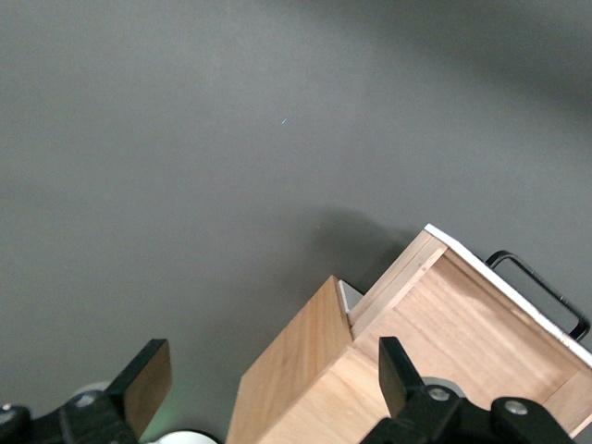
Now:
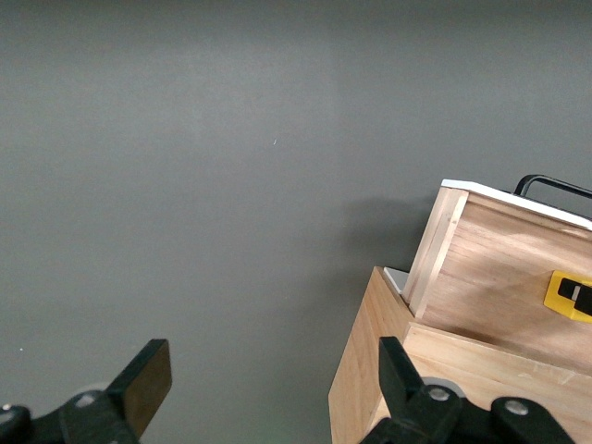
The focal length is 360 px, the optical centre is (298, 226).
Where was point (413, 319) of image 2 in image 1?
[351, 343]
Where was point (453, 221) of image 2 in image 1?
[423, 268]
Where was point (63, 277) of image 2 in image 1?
[13, 169]
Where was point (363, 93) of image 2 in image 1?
[386, 110]
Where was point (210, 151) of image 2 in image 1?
[216, 103]
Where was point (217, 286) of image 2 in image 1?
[174, 238]
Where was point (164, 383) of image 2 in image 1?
on the gripper
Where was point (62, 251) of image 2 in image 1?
[22, 142]
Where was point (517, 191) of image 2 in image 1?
[488, 261]
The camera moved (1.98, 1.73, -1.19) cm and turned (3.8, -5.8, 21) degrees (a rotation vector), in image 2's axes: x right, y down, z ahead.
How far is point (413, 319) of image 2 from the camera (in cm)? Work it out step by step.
Same point in image 1: (351, 343)
Lens distortion: small
Without the rotation = (351, 343) rotated by (-3.8, 5.8, -21) degrees = (435, 338)
Parallax in x = 435 - 413 = 22 px
Pixels from centre = 435 - 298 = 137 px
Depth = (focal length × move right - pixels from centre × move ahead) / parallax = (360 × 1.98 - 137 × (-1.19)) / 22 = (712.8 - (-163.03)) / 22 = 875.83 / 22 = 39.8 cm
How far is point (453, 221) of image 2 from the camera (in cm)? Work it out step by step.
Same point in image 1: (423, 268)
Lens distortion: small
Without the rotation = (423, 268) rotated by (-3.8, 5.8, -21) degrees = (477, 237)
Parallax in x = 477 - 453 = 24 px
Pixels from centre = 477 - 298 = 179 px
Depth = (focal length × move right - pixels from centre × move ahead) / parallax = (360 × 1.98 - 179 × (-1.19)) / 24 = (712.8 - (-213.01)) / 24 = 925.81 / 24 = 38.6 cm
